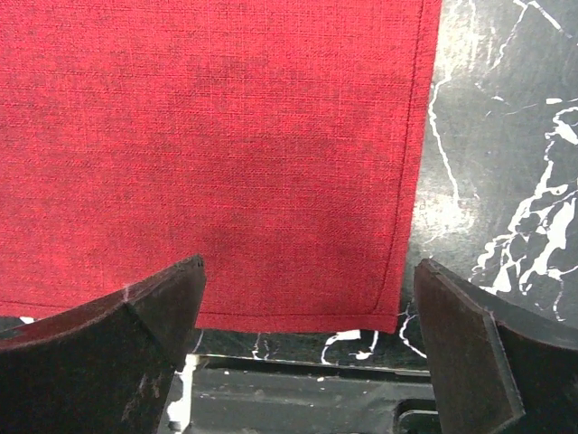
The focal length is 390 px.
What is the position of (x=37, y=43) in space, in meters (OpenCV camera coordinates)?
(-0.114, -0.079, 0.189)

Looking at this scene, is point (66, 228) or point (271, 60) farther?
point (66, 228)

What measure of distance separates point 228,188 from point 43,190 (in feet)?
0.31

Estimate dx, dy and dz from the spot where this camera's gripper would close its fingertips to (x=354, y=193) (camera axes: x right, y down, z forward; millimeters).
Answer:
(25, -30, 41)

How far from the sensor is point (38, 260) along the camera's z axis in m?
0.22

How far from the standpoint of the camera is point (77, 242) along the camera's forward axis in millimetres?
214

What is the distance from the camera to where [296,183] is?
193 mm

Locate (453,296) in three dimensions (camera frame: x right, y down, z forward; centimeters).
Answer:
(4.4, 2.1, 10.0)

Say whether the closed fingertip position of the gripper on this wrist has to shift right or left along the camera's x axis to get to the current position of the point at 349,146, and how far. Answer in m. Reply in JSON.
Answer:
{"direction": "right", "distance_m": 0.022}

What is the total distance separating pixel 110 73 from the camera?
18.9 centimetres

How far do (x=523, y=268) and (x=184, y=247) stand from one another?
17.5 cm

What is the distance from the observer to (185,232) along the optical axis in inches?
8.10

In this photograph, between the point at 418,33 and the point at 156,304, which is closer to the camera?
the point at 156,304

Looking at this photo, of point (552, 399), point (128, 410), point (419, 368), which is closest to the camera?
point (552, 399)

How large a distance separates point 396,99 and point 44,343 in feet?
0.53

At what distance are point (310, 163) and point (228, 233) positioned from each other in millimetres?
55

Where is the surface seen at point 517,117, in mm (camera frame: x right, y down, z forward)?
(106, -46, 172)

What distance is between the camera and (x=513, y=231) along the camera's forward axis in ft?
0.61

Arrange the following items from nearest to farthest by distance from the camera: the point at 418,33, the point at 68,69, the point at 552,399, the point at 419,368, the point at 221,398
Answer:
the point at 552,399 < the point at 418,33 < the point at 68,69 < the point at 419,368 < the point at 221,398

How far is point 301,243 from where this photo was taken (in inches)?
7.87

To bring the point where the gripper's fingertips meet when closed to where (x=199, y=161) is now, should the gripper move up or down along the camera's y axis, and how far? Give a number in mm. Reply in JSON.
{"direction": "up", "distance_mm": 46}

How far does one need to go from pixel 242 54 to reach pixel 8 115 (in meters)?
0.12

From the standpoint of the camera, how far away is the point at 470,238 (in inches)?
7.44

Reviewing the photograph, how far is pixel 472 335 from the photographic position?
8.8cm

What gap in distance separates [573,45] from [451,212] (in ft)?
0.30

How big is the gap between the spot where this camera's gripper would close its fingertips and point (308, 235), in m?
0.05
